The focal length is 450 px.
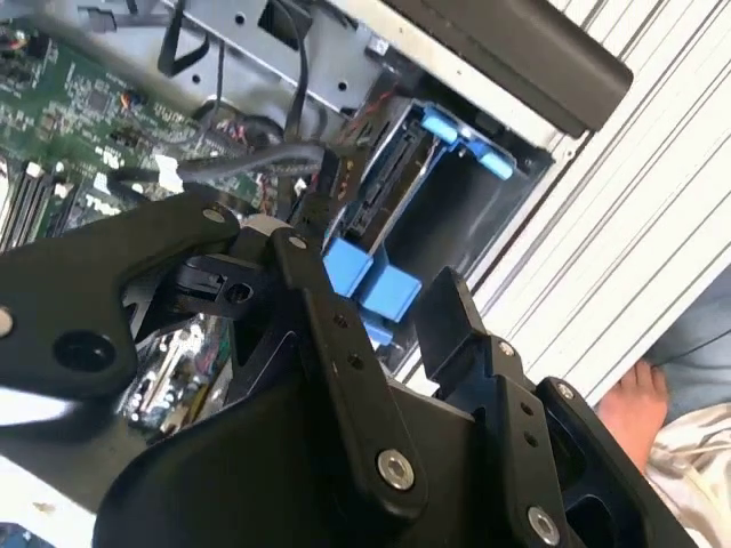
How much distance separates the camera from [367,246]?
0.744 ft

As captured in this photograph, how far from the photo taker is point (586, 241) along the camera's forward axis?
40.2cm

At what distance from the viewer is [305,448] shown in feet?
0.227

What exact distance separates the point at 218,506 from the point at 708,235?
0.490 meters

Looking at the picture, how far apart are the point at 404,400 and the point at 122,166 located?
317 millimetres

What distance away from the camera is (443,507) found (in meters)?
0.070

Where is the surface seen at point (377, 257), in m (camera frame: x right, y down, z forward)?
(0.007, -0.008, 0.244)

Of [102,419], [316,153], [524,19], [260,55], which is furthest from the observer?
[260,55]

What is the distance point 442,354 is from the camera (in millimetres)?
133

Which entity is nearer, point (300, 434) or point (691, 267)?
point (300, 434)

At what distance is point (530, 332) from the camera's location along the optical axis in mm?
435

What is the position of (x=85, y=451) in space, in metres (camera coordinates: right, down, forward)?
(-0.038, 0.024, 0.061)

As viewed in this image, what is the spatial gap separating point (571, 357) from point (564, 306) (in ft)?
0.200

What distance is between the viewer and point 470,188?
0.907 ft

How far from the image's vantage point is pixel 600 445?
97 mm

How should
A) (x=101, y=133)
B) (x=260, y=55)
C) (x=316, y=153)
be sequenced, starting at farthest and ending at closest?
(x=101, y=133)
(x=260, y=55)
(x=316, y=153)

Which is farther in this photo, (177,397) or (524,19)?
(177,397)

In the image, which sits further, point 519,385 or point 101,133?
point 101,133

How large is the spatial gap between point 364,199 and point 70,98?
0.236 m

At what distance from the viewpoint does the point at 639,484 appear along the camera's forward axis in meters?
0.090

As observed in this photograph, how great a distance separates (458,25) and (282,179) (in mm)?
113

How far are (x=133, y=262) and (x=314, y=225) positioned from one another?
6.1 centimetres

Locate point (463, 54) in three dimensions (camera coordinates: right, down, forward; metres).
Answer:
(0.039, -0.087, 0.178)
